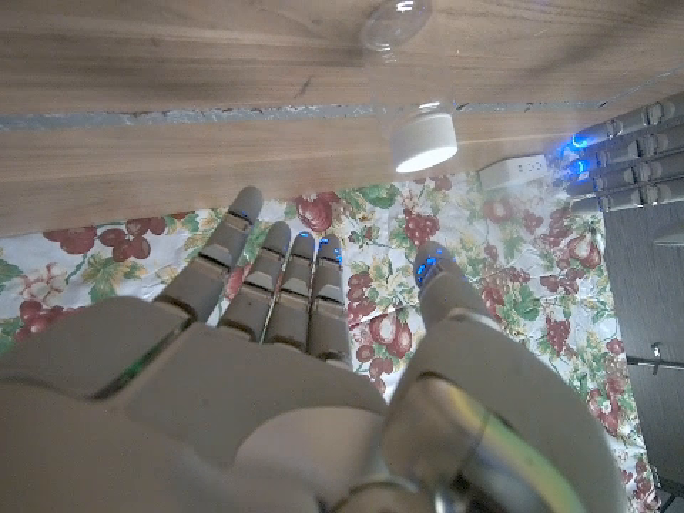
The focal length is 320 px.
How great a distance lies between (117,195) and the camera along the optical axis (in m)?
0.332

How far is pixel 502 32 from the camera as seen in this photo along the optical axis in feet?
0.766

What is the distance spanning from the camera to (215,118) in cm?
23.8

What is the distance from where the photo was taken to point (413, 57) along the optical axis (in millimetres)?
187

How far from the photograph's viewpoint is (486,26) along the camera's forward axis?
0.726ft

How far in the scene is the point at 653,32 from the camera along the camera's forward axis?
29.7 centimetres

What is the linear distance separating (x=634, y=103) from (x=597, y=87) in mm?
184

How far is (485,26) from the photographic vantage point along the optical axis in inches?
8.69

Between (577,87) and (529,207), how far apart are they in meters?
0.455

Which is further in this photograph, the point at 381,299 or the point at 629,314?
the point at 629,314

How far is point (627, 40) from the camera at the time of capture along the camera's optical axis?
300 mm

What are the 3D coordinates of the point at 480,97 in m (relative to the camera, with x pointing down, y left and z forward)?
(-0.149, -0.141, 0.337)

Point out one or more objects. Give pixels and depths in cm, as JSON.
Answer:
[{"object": "bottle", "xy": [419, 140], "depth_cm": 17.5}]

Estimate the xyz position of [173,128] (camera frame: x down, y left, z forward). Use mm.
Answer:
(-87, 126, 236)

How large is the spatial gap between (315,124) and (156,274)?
299 millimetres

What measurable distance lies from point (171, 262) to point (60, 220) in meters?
0.127

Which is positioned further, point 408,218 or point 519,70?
point 408,218

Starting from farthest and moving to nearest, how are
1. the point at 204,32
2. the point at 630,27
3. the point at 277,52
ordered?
1. the point at 630,27
2. the point at 277,52
3. the point at 204,32
